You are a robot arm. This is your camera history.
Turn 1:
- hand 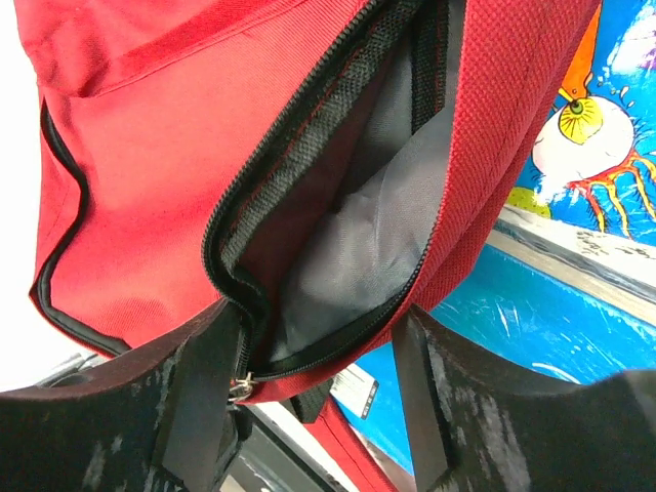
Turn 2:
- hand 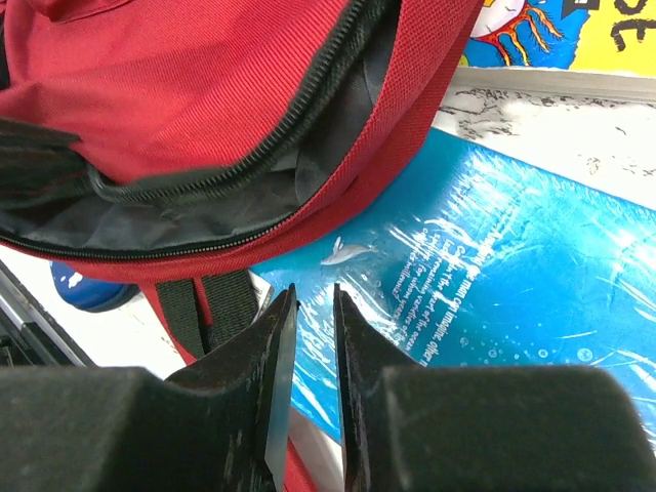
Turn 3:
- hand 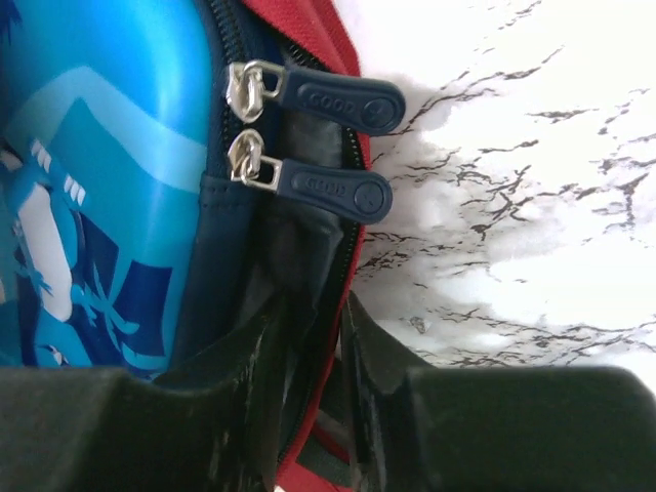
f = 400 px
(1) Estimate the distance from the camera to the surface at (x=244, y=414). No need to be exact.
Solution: About 8 cm.
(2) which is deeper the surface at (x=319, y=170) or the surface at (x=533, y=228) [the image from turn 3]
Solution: Looks like the surface at (x=533, y=228).
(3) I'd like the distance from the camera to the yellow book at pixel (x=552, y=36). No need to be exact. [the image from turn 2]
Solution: Maybe 15 cm.
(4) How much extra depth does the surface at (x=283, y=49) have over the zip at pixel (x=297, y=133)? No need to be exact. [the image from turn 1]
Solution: Around 8 cm deeper.
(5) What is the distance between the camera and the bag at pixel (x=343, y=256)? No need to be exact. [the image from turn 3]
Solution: Close to 12 cm.
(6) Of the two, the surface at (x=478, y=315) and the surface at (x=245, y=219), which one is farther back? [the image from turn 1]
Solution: The surface at (x=478, y=315), it's more distant.
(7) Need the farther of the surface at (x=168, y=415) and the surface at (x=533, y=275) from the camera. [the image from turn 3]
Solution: It would be the surface at (x=533, y=275).
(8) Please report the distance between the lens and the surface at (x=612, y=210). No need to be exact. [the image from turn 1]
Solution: Around 12 cm.
